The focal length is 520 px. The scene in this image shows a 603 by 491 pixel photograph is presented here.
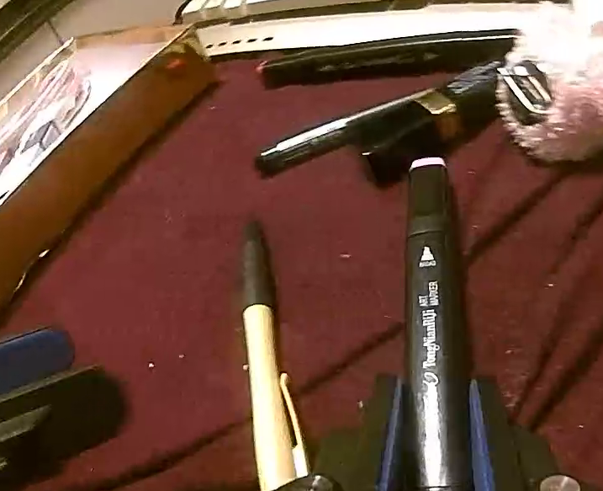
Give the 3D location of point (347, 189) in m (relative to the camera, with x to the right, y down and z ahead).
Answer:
(0.017, -0.021, 0.193)

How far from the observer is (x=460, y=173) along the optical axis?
0.174 metres

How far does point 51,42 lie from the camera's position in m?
0.968

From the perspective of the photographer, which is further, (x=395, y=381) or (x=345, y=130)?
(x=345, y=130)

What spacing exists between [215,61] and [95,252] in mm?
159

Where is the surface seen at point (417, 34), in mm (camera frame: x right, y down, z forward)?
(54, -106, 241)

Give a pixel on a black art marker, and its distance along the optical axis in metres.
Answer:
(434, 322), 0.124 metres

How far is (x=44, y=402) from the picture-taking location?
0.333 ft

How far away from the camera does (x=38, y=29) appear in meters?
0.935

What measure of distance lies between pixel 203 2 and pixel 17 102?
0.204m

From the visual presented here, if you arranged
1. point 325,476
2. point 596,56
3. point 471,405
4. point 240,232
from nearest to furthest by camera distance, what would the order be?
1. point 325,476
2. point 471,405
3. point 596,56
4. point 240,232

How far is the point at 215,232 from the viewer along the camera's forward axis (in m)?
0.211

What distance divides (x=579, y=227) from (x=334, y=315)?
0.263ft

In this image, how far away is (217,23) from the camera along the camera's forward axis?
1.164 feet

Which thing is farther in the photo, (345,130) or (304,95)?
(304,95)

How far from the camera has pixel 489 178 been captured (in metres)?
0.167

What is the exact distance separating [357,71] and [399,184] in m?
0.092

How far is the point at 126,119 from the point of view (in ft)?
0.915
